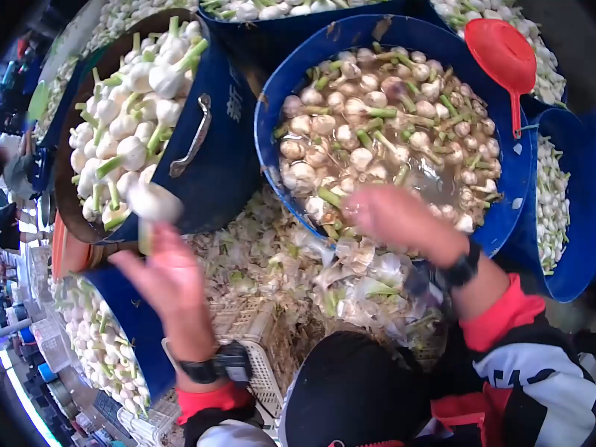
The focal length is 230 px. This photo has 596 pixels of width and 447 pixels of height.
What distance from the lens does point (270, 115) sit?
422 millimetres

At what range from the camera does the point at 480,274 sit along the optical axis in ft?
0.626

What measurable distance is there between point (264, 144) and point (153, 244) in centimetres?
28.8

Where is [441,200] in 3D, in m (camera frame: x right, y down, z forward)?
(0.322, -0.053, 0.441)

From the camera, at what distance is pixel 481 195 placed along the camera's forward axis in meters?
0.415

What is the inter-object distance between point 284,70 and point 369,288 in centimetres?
42.9

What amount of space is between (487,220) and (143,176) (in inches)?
27.85

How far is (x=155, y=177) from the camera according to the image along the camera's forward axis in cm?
28.6

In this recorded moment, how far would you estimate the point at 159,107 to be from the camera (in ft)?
0.957

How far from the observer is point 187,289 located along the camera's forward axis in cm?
23.4

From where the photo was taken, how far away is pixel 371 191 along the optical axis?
0.829 ft

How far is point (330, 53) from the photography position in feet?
1.389

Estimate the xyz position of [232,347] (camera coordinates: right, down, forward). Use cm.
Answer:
(-8.0, 14.8, 23.9)

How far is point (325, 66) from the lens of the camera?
1.410 feet

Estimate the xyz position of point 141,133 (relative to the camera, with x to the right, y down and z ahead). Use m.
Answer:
(-0.270, -0.153, 0.301)

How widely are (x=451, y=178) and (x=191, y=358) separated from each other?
1.899 feet
